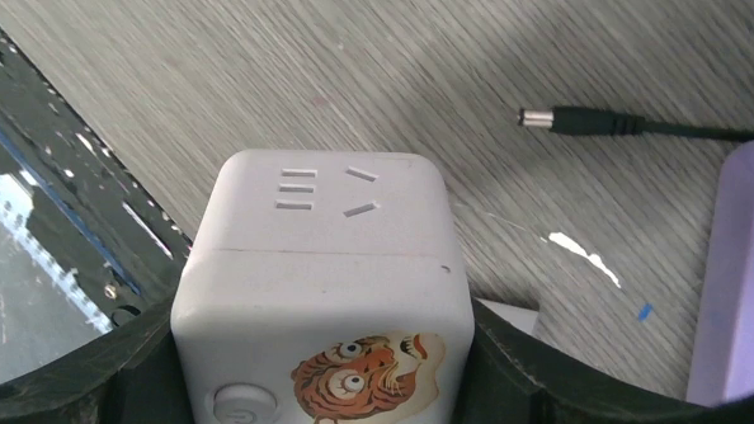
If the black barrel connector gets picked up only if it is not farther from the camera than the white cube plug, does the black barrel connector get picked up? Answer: No
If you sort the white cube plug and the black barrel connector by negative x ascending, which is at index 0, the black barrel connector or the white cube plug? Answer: The black barrel connector
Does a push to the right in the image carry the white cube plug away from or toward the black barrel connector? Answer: Toward
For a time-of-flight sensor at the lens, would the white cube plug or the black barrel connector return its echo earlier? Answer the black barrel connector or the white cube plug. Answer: The white cube plug
